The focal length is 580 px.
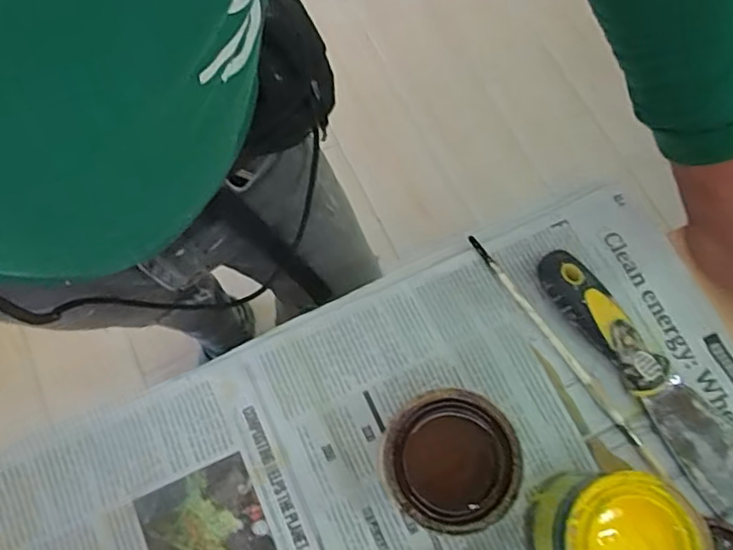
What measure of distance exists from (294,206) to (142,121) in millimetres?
308

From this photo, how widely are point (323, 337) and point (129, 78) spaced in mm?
215

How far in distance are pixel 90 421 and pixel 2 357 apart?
991 millimetres

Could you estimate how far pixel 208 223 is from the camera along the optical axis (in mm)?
512

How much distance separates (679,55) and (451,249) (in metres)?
0.183

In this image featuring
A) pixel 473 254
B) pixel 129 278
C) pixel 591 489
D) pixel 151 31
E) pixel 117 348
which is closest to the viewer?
pixel 151 31

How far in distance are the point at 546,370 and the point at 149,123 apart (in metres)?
0.284

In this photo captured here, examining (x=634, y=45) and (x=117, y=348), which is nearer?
(x=634, y=45)

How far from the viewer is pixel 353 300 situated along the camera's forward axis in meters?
0.408

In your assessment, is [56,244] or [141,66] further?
[56,244]

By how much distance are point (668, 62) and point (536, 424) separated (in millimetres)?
233

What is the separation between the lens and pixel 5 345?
119.8cm

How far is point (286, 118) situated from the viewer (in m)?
0.507

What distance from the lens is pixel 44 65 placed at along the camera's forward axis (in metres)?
0.216

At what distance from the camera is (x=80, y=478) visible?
367 mm

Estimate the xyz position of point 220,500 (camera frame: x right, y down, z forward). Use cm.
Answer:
(-9.1, 14.0, 36.3)

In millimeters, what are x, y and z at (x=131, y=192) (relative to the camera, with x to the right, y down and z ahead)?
(-124, -43, 307)

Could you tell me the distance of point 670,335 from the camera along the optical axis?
39.8cm

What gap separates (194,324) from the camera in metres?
1.088

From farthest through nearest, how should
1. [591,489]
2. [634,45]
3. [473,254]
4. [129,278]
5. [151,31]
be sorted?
[129,278], [473,254], [634,45], [591,489], [151,31]

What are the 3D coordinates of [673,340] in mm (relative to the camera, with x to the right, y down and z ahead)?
(208, 44, 397)

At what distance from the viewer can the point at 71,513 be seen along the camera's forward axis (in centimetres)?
36.0

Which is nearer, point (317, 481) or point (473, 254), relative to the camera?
point (317, 481)
